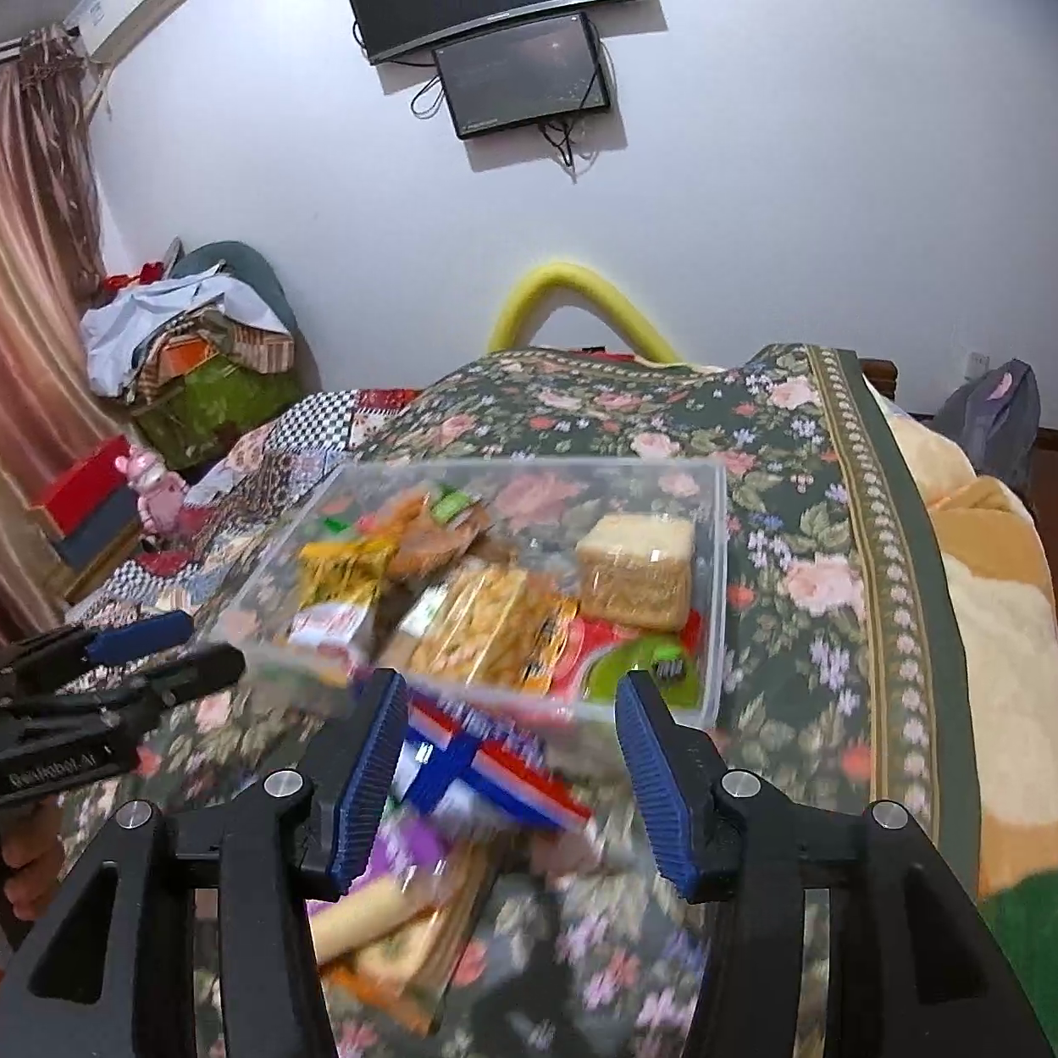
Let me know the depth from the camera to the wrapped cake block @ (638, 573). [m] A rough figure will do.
Somewhere near 0.24 metres.
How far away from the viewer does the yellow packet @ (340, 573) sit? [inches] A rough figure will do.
It's about 10 inches away.
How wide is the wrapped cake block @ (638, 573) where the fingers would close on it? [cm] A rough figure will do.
5 centimetres or so.
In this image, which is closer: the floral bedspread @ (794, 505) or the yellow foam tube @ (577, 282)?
The floral bedspread, by the look of it.
